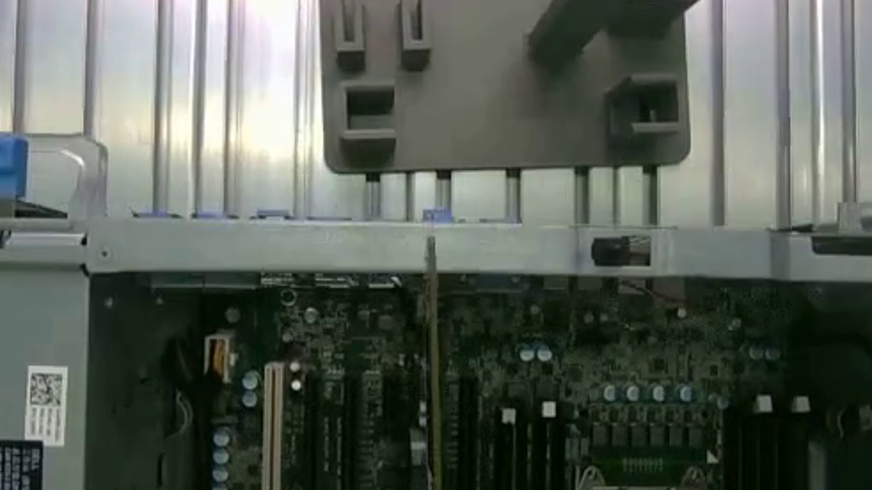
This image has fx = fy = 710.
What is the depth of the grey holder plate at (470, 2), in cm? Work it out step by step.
Real size ≈ 19.9 cm
Opposite edges: (322, 2), (693, 2)
Size in the image = 693 - 322 = 371 px
Depth = focal length · real size / size in the image = 710 · 19.9 / 371 = 38.1 cm
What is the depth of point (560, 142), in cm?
39.5
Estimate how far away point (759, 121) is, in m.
0.405
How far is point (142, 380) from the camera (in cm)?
28.3
